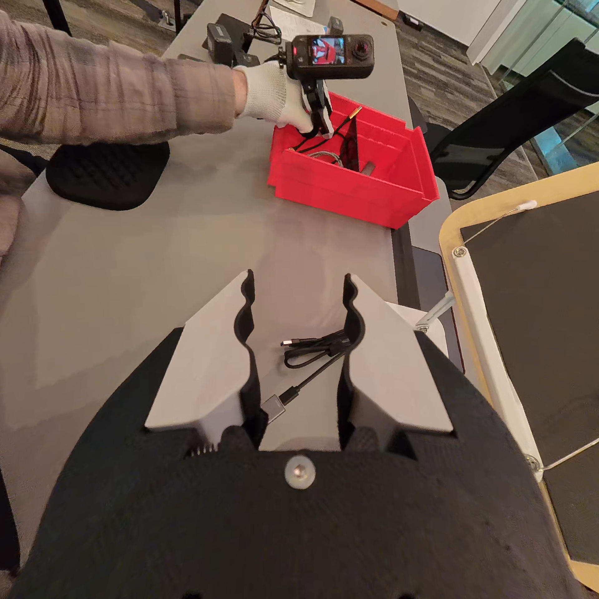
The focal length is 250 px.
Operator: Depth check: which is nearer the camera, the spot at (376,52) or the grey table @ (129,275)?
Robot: grey table @ (129,275)
